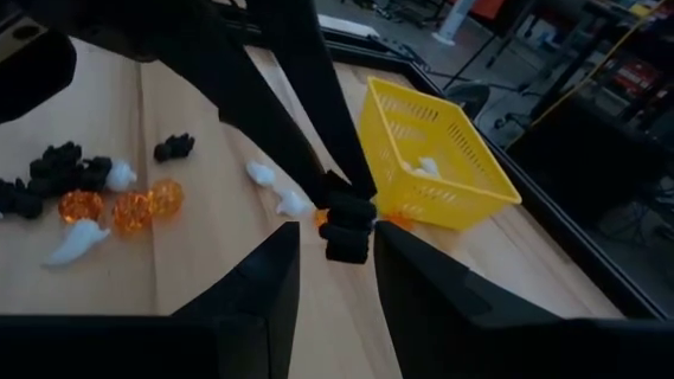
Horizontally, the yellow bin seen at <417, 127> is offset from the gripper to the right.
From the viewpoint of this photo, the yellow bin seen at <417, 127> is 42.6cm away.
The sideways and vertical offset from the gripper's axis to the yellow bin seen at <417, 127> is 12.0cm right and 4.9cm down.
